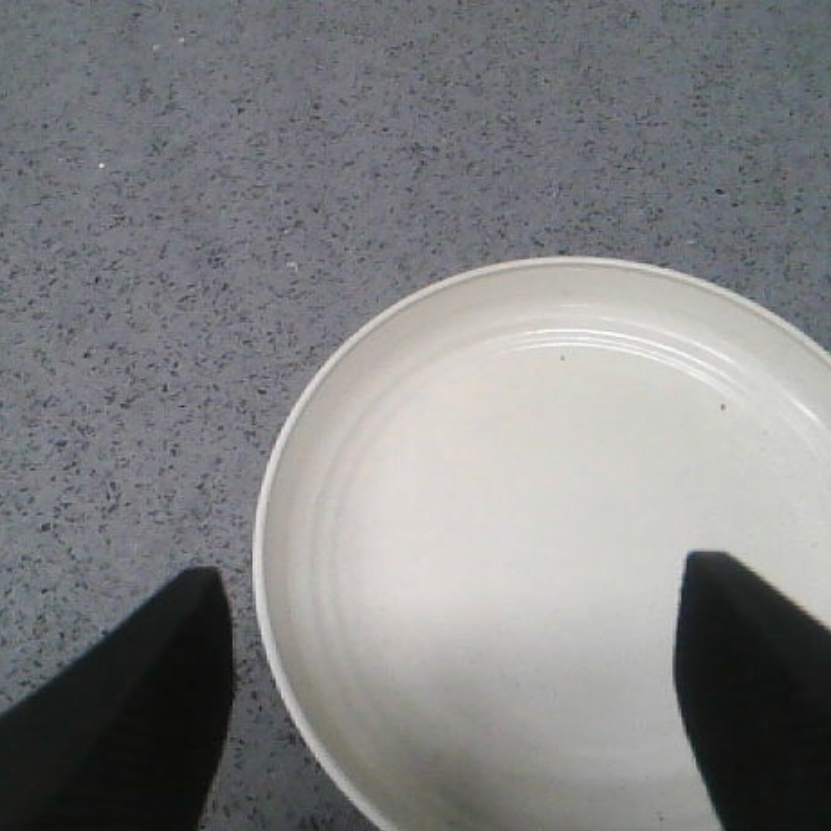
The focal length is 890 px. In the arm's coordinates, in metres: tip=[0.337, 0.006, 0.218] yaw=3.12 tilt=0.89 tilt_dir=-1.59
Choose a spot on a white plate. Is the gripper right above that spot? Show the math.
White plate: at (502, 469)
Going straight down, the gripper lands at: (443, 761)
Offset right in the image ~ 0.019 m
Offset up in the image ~ 0.088 m
Image right, in the arm's axes = (cos(yaw), sin(yaw)) = (cos(3.12), sin(3.12)) = (-1.000, 0.022)
Image up, in the arm's axes = (-sin(yaw), cos(yaw)) = (-0.022, -1.000)
Move = offset right * image right + offset up * image up = 0.019 * (-1.000, 0.022) + 0.088 * (-0.022, -1.000) = (-0.021, -0.088) m
New position = tip + move = (0.337, 0.006) + (-0.021, -0.088) = (0.316, -0.082) m
Distance to move = sqrt((-0.021)**2 + (-0.088)**2) = 0.090 m
Lined up (within 0.02 m)? 0.090 >= 0.02, so no
